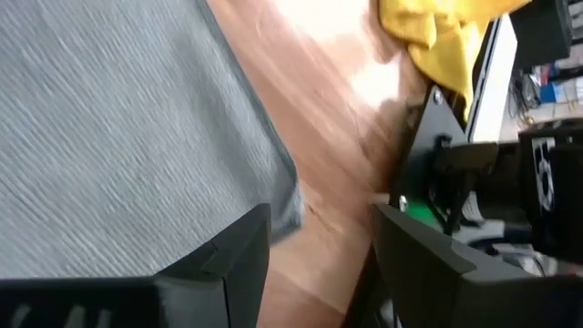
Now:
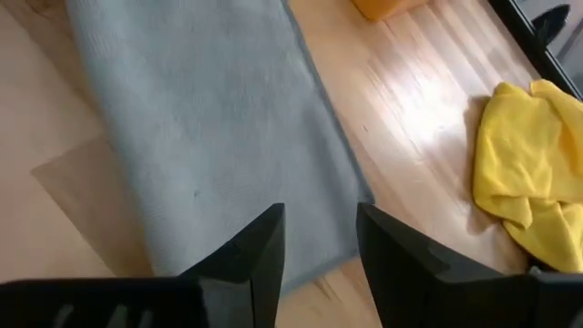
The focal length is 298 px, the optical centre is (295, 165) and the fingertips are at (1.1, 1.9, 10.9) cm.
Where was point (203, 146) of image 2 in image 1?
out of view
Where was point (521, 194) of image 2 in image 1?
[427, 9]
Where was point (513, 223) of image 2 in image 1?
[418, 45]
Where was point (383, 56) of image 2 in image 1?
out of view
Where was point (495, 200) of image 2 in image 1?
[401, 20]
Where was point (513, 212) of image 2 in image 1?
[419, 31]
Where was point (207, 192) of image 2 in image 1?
out of view
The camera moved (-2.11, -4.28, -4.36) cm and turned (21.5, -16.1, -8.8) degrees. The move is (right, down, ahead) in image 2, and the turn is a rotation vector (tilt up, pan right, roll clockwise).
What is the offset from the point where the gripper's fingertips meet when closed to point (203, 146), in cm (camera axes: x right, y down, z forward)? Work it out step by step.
Match in image 1: out of view, so can't triangulate
Depth ≈ 18.1 cm
Right of the camera = (x - centre x) · depth / focal length = (203 - 295) · 18.1 / 298 = -5.6 cm
Down from the camera = (y - centre y) · depth / focal length = (146 - 165) · 18.1 / 298 = -1.2 cm
Offset = (right, down, depth) - fingertips = (-5.6, -1.2, 18.1) - (1.1, 1.9, 10.9) = (-6.7, -3.1, 7.2) cm
If I closed now, would that point be between the fingertips? no
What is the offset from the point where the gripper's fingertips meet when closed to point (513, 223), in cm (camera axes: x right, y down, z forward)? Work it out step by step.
Match in image 1: (418, 45)
Lens distortion: too large to triangulate
Depth ≈ 28.4 cm
Right of the camera ≈ 21.1 cm
Down from the camera ≈ 5.7 cm
Offset = (right, down, depth) - fingertips = (21.1, 5.7, 28.4) - (1.1, 1.9, 10.9) = (20.0, 3.8, 17.5) cm
If I closed now, would that point be between the fingertips? no
